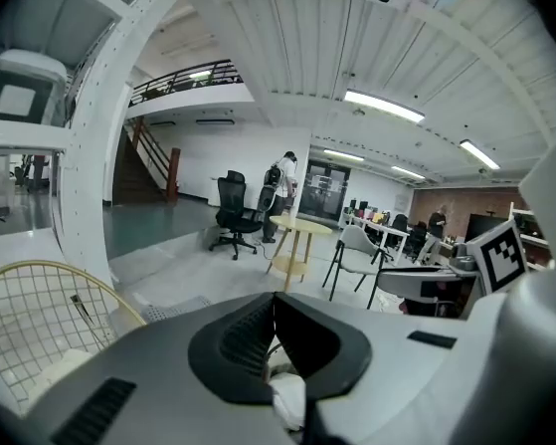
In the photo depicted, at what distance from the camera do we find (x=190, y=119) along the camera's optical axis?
3.857 metres

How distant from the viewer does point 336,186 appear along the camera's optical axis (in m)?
4.838

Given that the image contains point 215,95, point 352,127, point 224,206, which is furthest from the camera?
point 352,127

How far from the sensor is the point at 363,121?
2.750 meters

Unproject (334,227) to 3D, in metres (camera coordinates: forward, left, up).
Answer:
(5.013, -1.941, -0.174)

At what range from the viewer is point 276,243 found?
2907mm

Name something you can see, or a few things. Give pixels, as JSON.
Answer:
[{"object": "gold wire basket", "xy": [30, 308]}]

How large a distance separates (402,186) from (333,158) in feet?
9.365

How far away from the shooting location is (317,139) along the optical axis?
14.416 feet

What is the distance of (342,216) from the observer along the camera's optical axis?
496.8 centimetres

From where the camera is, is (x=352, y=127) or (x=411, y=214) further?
(x=411, y=214)

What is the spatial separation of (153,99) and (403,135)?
269.25 inches

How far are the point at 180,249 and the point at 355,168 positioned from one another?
5.462 metres

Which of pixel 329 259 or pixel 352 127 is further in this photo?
pixel 352 127

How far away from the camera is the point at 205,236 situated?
2.003m

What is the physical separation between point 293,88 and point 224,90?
1.594 metres

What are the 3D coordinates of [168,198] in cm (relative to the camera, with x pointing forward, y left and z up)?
(321.0, 271.4, 58.9)

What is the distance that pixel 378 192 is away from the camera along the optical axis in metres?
4.789
